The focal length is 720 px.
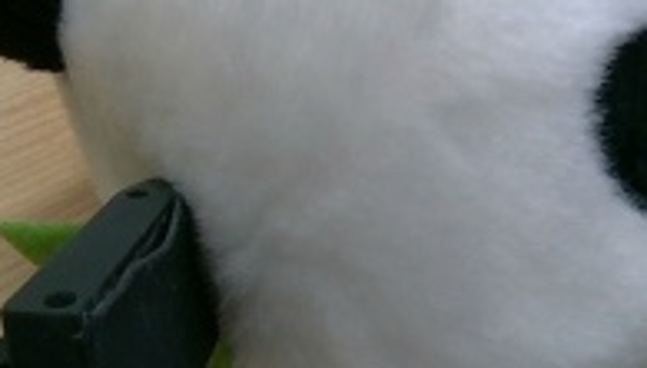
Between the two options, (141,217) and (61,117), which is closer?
(141,217)

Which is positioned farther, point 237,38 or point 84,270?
point 237,38

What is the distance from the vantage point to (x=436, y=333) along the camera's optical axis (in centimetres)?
8.7

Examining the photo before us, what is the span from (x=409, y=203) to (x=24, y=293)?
0.138 ft

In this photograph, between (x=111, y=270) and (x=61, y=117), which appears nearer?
(x=111, y=270)

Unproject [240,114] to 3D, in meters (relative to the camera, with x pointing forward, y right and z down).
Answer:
(0.095, -0.010, -0.009)

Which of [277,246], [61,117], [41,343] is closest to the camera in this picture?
[41,343]

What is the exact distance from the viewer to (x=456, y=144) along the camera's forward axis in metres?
0.082

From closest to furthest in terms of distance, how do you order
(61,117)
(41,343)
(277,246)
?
(41,343) < (277,246) < (61,117)

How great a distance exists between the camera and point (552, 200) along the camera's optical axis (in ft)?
0.270

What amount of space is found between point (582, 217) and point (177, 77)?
5.3 cm

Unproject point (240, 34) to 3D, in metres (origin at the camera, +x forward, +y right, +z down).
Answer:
(0.093, -0.010, -0.019)

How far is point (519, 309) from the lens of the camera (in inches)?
3.32

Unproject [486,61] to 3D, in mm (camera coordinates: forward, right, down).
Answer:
(81, 19, -14)

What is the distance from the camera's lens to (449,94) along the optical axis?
0.082 meters

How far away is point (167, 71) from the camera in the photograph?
0.313 feet

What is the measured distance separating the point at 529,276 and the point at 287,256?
29mm

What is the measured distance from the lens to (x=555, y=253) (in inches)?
3.29

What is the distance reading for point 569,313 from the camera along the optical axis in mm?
85

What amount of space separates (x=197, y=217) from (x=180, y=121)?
12 millimetres

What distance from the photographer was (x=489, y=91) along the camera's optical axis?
8.0cm

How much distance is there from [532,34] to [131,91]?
50 millimetres
